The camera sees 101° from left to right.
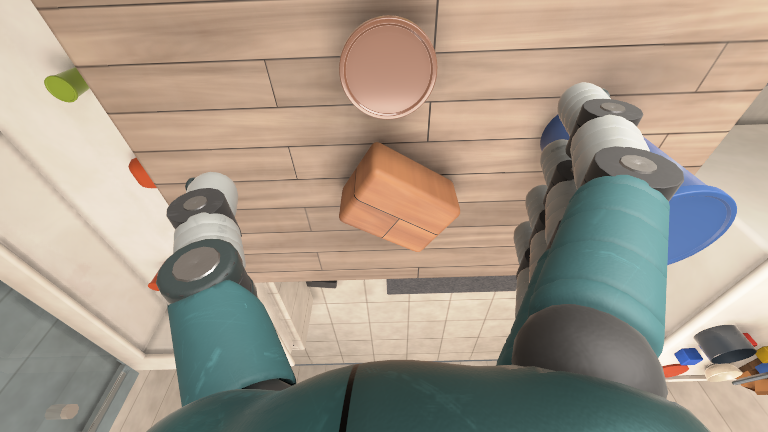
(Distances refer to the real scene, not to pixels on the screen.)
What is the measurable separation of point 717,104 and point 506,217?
1.019 feet

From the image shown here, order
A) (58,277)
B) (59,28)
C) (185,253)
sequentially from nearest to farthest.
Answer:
(185,253)
(59,28)
(58,277)

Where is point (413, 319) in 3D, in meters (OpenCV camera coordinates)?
(0.268, 0.940, 2.879)

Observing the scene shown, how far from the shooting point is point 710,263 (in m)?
1.178

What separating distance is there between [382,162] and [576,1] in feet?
0.908

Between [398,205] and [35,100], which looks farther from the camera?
[35,100]

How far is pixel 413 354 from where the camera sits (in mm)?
3403

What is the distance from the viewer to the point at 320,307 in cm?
271.6

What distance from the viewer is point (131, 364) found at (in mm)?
2136

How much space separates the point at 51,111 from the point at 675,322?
108.20 inches

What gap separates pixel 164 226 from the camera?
5.873 feet

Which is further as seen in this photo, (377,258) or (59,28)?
(377,258)

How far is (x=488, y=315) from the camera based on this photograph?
9.335 ft

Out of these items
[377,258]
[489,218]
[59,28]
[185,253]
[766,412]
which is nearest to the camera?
[185,253]

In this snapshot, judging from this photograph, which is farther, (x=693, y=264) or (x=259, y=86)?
(x=693, y=264)

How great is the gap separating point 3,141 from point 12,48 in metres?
0.483

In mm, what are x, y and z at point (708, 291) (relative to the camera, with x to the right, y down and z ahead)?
(1216, 283, 1188)

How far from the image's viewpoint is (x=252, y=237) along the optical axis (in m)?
0.599

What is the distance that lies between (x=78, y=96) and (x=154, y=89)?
1.162 m

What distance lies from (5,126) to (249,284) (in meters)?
2.055

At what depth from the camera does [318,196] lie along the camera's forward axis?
53.1 centimetres

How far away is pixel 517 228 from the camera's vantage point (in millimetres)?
163

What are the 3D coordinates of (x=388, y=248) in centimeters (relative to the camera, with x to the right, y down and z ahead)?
(0.9, 6.4, 62.5)
